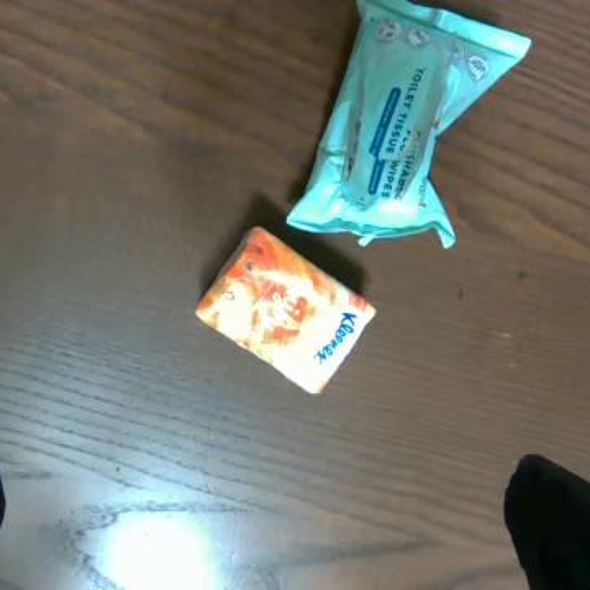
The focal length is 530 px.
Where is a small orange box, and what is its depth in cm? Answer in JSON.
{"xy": [277, 305], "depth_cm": 25.6}
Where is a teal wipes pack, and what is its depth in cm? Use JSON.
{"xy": [431, 58], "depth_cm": 24.3}
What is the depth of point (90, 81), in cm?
26.6
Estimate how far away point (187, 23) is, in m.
0.269
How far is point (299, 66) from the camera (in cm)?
27.7
